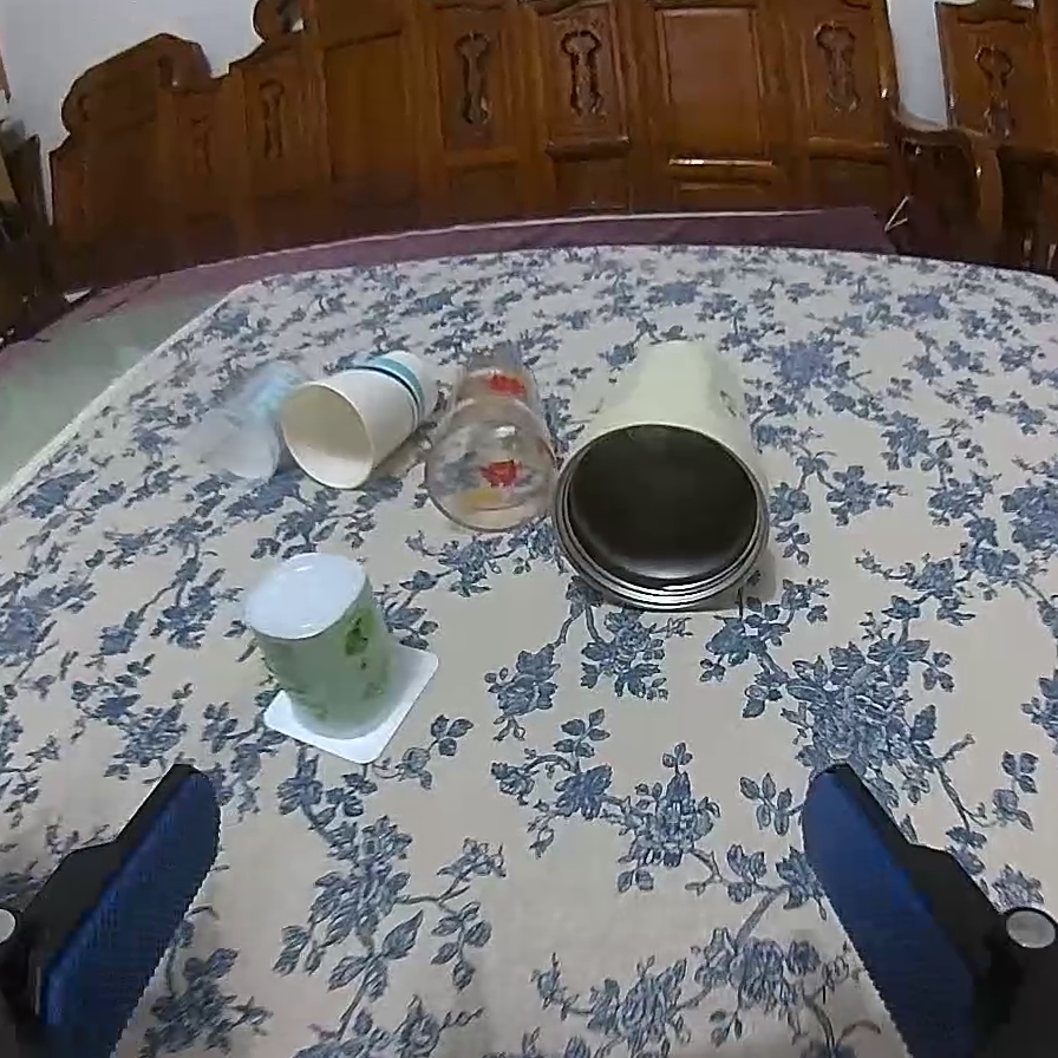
width (the cup at (314, 621)) (centimeters) = 4.8
depth of the cup at (314, 621) (centimeters) = 25.7
the cup at (314, 621) estimated length (centimeters) = 7.6
